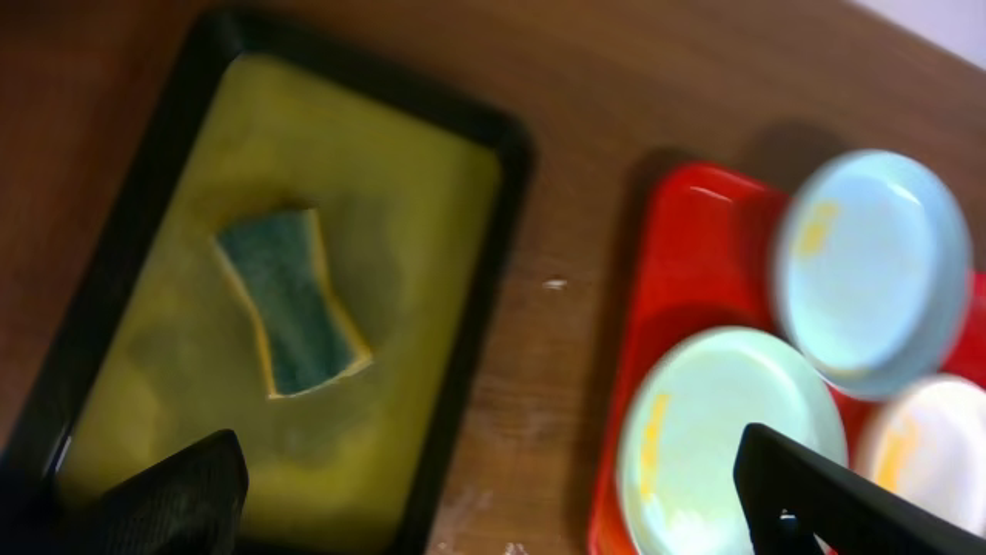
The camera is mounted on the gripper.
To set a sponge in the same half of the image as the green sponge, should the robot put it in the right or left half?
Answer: left
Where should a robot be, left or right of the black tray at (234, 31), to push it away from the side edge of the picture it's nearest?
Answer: left
